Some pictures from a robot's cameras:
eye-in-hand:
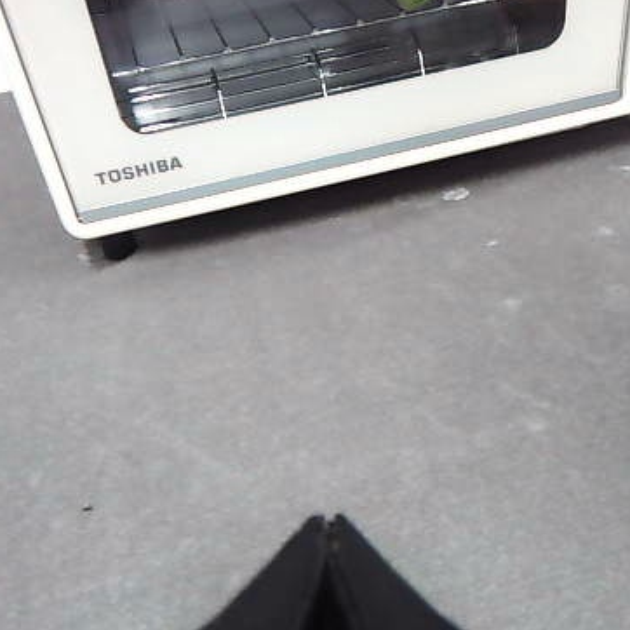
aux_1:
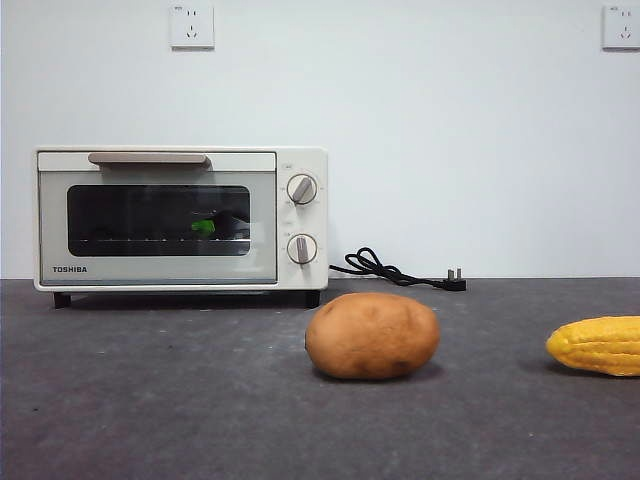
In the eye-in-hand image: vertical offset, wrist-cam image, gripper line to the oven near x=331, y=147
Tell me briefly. Around 43 mm up, I think.
